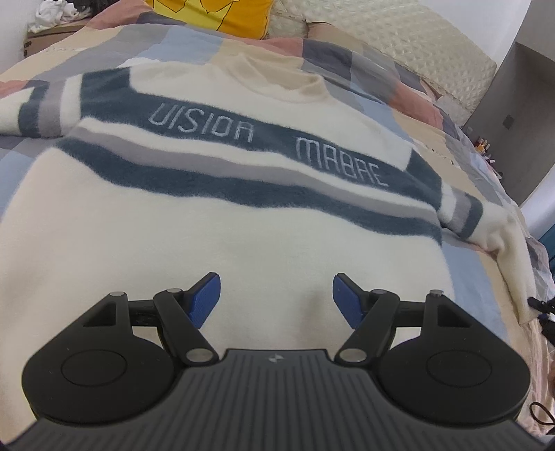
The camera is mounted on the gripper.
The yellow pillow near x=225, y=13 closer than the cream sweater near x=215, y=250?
Nope.

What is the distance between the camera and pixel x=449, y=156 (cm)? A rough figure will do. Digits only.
77

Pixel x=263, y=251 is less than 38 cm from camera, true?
Yep.

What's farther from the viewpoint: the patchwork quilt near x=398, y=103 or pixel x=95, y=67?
patchwork quilt near x=398, y=103

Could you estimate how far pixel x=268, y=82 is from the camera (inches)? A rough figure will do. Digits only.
18

